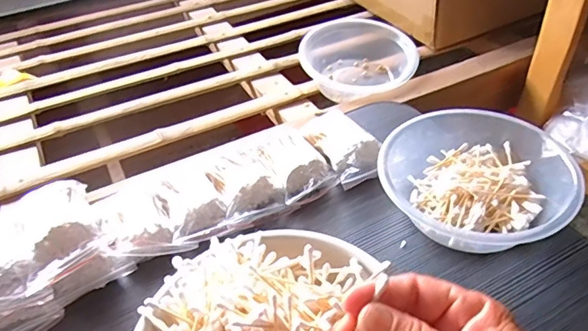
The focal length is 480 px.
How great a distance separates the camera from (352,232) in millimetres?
460

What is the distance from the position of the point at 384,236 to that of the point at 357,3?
603 mm

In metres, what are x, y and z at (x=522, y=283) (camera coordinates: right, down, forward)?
(0.193, 0.100, 0.405)

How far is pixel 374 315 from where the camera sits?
9.27 inches

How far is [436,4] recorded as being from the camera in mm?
723

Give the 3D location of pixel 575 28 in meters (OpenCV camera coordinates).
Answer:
(0.339, -0.165, 0.578)

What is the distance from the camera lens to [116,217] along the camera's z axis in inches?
17.87

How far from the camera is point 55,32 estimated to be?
37.80 inches

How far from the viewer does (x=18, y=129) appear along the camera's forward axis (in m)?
0.703

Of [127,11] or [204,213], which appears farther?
[127,11]

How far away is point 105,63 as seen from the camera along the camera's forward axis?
2.707 ft

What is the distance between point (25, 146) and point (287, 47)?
43.9cm

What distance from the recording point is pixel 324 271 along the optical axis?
0.354 metres

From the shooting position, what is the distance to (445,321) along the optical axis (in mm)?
250

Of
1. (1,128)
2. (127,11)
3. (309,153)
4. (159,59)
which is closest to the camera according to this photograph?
(309,153)

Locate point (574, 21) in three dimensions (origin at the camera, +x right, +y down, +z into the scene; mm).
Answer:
(337, -173, 577)

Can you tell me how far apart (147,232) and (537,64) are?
1.814 ft

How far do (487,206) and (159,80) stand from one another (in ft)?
1.865

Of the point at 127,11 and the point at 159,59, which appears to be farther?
the point at 127,11

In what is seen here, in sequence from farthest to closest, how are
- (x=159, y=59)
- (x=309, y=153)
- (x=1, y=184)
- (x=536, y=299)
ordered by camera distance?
(x=159, y=59) > (x=1, y=184) > (x=309, y=153) > (x=536, y=299)

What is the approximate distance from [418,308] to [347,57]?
1.829ft

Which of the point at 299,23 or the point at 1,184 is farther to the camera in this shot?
the point at 299,23

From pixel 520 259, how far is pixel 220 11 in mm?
737
